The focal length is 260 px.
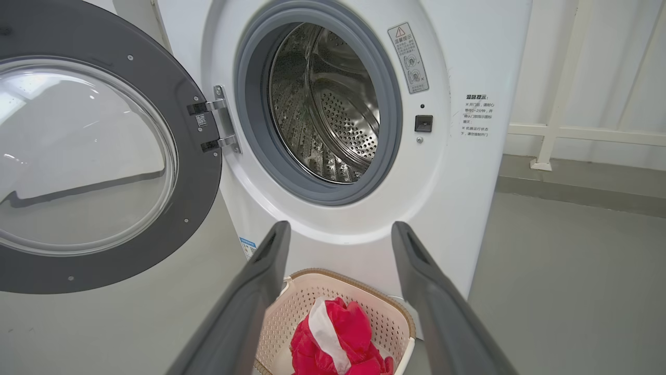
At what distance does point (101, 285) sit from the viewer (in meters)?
0.46

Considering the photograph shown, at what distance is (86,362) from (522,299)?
1.09 m

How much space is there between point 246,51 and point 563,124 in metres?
1.24

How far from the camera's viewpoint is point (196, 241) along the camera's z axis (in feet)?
3.31

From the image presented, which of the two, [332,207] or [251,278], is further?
[332,207]

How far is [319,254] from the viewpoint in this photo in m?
0.57

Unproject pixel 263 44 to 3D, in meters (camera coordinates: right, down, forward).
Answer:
(-0.120, -0.281, 0.428)

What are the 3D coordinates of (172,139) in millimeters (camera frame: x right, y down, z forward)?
(-299, -129, 466)

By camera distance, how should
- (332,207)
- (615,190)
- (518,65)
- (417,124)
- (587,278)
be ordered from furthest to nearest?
(615,190)
(587,278)
(332,207)
(417,124)
(518,65)

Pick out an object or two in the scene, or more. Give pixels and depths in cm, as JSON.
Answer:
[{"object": "basket", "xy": [400, 325], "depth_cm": 47.3}]

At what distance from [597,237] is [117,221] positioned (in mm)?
1288

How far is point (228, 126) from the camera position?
0.54 m

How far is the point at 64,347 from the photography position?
24.76 inches

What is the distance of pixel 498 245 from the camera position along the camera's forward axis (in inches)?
31.53

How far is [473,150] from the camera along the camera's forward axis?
31.0 centimetres

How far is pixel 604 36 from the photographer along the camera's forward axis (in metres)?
0.83

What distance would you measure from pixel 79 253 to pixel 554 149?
62.91 inches

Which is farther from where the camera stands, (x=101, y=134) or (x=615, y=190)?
(x=615, y=190)
